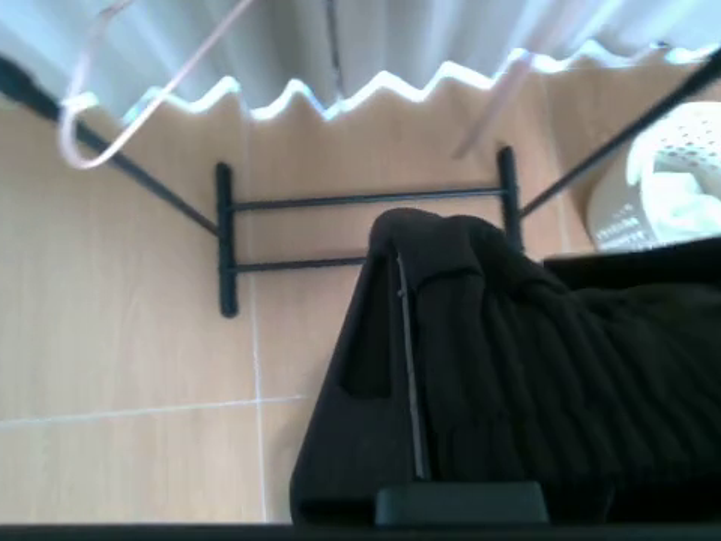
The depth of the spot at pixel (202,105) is 1.354 metres.
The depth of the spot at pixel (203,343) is 1.254 metres.
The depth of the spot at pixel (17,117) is 1.347 metres.
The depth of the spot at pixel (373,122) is 1.349 metres.
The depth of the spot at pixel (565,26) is 1.158 metres.
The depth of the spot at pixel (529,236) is 1.299 metres.
